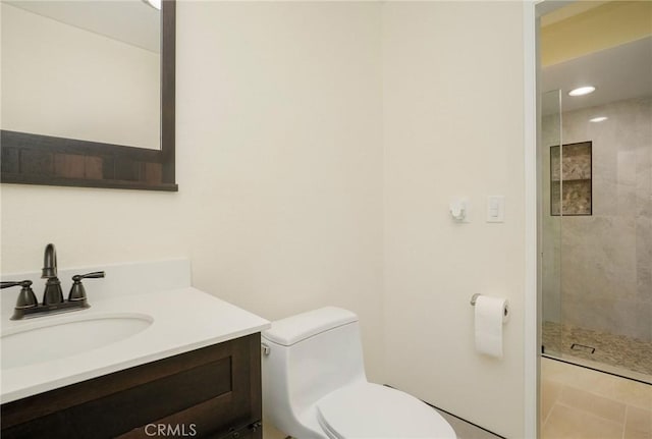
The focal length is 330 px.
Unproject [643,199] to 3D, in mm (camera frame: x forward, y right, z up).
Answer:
(2832, 2723, 175)

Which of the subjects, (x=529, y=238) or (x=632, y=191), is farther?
(x=632, y=191)

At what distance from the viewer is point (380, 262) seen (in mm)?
2039

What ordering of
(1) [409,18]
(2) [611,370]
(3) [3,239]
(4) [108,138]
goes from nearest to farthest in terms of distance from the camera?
(3) [3,239] → (4) [108,138] → (1) [409,18] → (2) [611,370]

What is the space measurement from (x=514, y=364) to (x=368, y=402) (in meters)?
0.81

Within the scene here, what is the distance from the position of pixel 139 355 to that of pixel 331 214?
121 cm

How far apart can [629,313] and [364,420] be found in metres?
3.06

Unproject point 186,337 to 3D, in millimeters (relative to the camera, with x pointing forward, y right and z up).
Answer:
(734, -309, -263)

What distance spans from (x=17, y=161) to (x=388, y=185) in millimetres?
1668

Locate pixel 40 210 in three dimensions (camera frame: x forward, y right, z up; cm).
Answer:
(97, -84, 3)

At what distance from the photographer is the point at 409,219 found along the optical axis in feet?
6.36

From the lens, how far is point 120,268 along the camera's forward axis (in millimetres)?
1079

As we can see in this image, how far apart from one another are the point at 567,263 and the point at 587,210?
0.54 meters

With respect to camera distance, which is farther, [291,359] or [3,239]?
[291,359]

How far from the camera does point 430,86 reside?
72.3 inches

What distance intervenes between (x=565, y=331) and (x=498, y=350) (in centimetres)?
220

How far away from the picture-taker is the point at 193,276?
126 cm

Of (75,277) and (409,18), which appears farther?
(409,18)

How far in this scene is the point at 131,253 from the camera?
3.69ft

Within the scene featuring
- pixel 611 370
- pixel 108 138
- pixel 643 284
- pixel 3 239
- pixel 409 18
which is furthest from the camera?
pixel 643 284

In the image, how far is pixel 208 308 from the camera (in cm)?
96

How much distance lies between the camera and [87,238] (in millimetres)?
1043

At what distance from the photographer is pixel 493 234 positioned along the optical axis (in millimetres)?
1632
